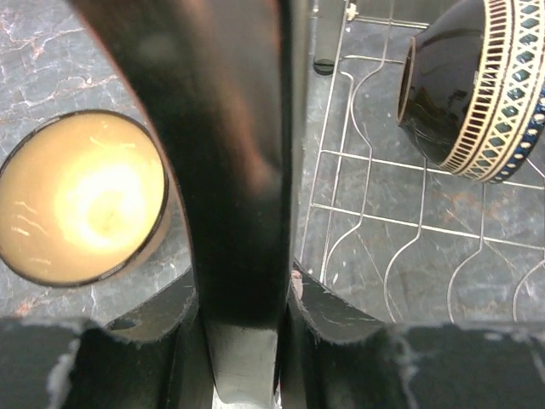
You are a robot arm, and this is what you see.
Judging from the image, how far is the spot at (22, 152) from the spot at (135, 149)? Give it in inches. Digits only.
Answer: 3.3
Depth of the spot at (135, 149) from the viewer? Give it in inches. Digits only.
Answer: 10.5
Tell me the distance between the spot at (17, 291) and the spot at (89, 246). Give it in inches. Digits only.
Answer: 2.9
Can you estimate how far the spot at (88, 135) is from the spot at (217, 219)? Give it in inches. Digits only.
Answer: 9.8
